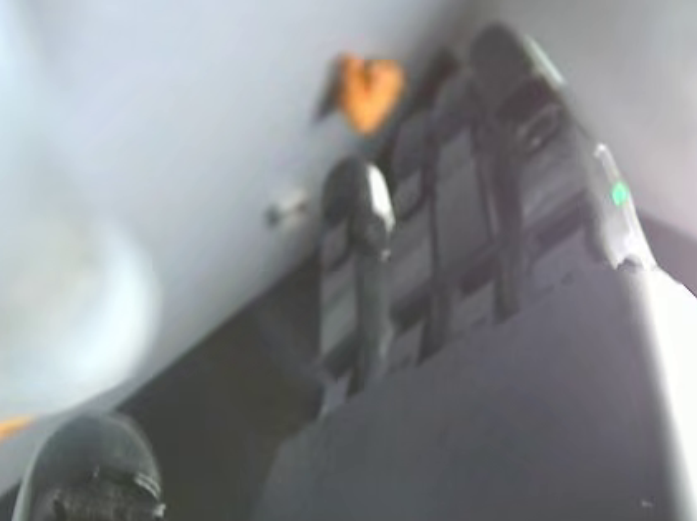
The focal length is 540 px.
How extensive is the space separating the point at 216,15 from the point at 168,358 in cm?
50.4

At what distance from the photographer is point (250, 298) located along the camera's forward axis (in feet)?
2.345

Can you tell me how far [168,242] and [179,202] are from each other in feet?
0.151

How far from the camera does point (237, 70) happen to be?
243 mm

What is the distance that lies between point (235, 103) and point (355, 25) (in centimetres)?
8.1

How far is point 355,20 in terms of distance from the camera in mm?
285

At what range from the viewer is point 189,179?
303 millimetres

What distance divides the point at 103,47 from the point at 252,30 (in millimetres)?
69

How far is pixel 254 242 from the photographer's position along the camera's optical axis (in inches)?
20.15

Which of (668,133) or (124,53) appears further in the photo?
(668,133)

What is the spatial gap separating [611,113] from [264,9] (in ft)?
1.011

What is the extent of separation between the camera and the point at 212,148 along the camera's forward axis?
290 mm

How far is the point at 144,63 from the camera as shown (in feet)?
0.641

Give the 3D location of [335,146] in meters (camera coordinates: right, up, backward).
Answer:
(-0.011, 0.095, -0.448)

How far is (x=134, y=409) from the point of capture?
629 millimetres

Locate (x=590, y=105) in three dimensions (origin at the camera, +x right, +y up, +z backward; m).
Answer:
(0.194, 0.125, -0.416)

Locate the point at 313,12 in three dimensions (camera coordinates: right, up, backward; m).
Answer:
(-0.016, 0.113, -0.247)

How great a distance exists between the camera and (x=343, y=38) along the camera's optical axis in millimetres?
293

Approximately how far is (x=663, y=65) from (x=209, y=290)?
0.428 m
